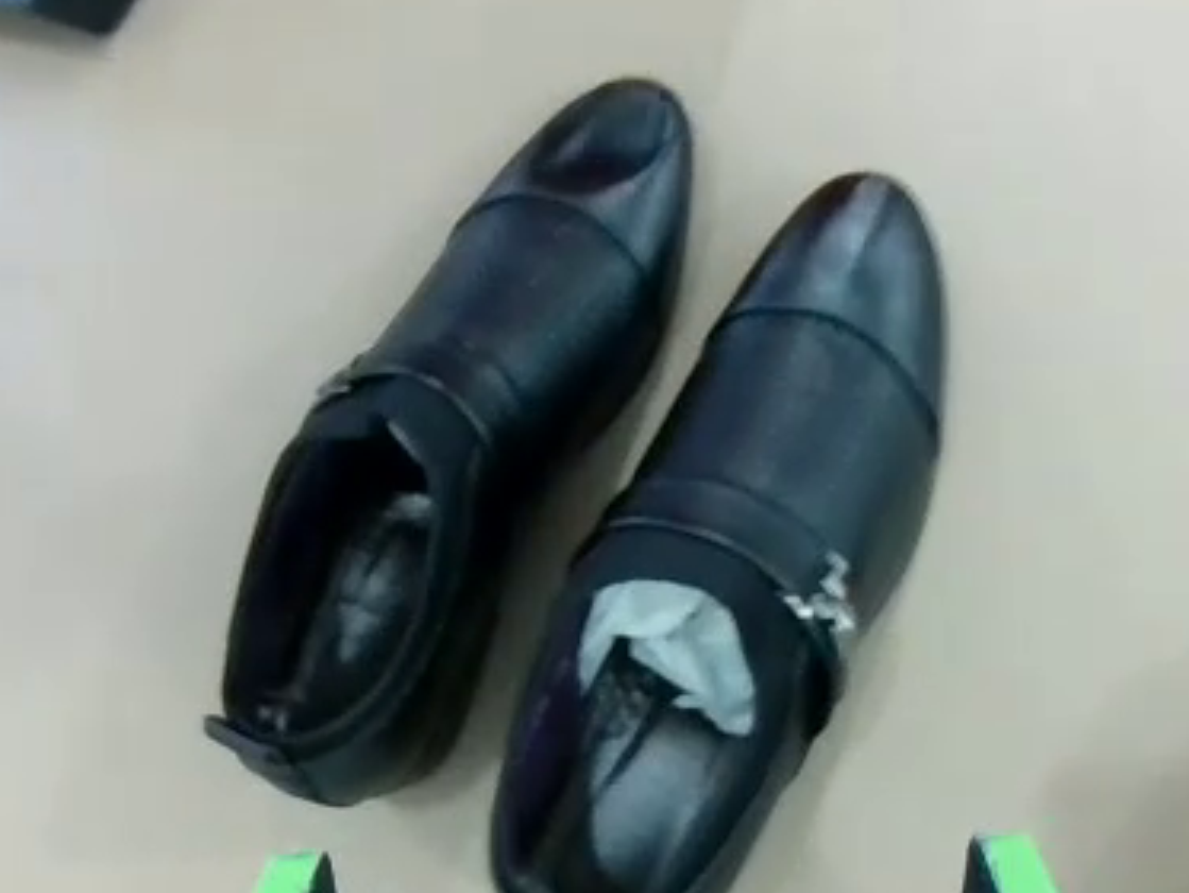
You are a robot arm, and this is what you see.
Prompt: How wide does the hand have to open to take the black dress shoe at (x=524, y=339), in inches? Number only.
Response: 2.7

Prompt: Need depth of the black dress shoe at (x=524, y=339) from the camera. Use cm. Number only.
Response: 35.1

